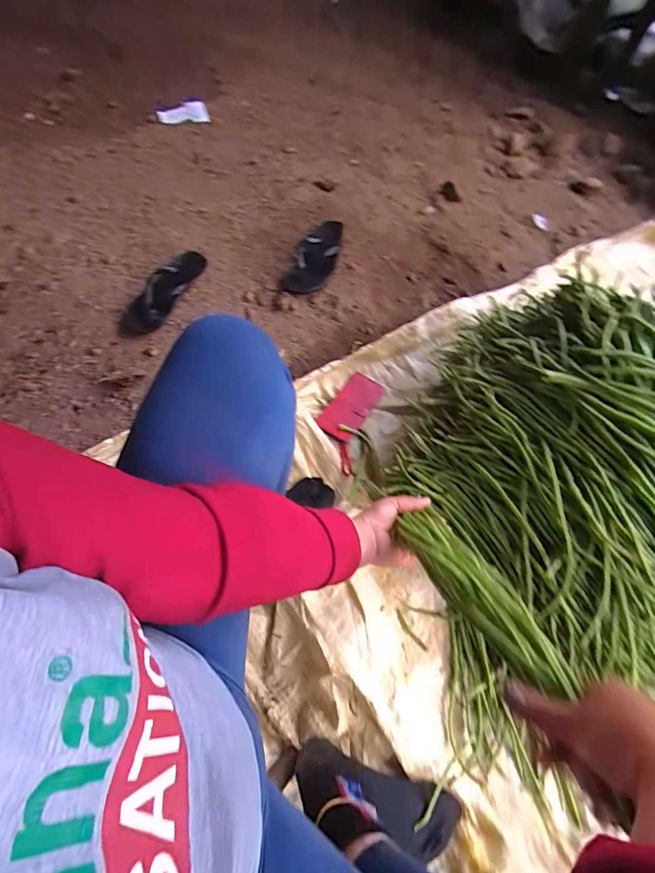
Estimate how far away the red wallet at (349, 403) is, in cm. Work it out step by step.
Edges: (372, 379), (329, 435)
True span ≈ 15.2 cm
Apparent span = √((372 − 329)² + (435 − 379)²) = 71 px
Focal length ≈ 390 px
Distance from the camera = focal length × true span / apparent span = 390 × 15.2 / 71 = 83.5 cm
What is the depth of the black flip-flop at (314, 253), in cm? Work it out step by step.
Edges: (334, 220), (296, 296)
True span ≈ 21.6 cm
Apparent span = √((334 − 296)² + (296 − 220)²) = 85 px
Distance from the camera = focal length × true span / apparent span = 390 × 21.6 / 85 = 99.1 cm
